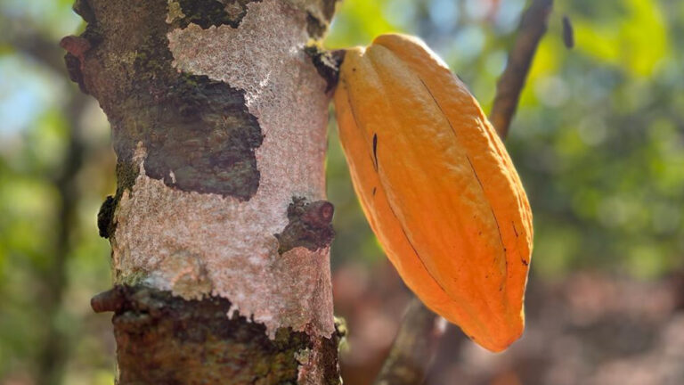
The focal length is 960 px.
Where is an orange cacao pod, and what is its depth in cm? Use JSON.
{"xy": [436, 187], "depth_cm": 48.8}
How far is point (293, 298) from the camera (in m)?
0.425
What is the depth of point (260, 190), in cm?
43.3
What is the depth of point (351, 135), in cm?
52.3
